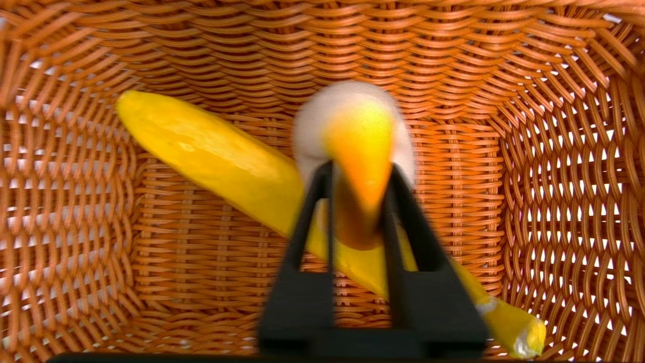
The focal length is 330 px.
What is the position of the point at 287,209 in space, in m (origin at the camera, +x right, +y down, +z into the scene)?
(-0.019, 0.013, 0.165)

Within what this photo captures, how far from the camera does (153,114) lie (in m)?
0.160

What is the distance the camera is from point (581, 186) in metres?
0.161

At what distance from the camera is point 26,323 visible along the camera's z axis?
14.4 cm

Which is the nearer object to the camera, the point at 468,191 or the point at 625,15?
the point at 625,15

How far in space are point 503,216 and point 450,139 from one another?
0.192 feet

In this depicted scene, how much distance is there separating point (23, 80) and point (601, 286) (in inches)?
10.85

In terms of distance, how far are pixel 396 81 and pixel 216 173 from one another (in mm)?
106

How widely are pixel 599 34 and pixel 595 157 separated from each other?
0.055 metres

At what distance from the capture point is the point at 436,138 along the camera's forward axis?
208 millimetres

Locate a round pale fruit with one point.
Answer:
[312, 128]

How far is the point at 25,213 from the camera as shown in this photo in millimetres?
147

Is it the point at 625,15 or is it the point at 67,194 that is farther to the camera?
the point at 67,194

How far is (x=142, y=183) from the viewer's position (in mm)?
203

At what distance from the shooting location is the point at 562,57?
0.507 feet

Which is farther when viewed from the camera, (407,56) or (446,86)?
(446,86)

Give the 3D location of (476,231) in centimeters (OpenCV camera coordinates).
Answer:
(9.5, 3.0, 20.5)

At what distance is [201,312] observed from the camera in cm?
19.6
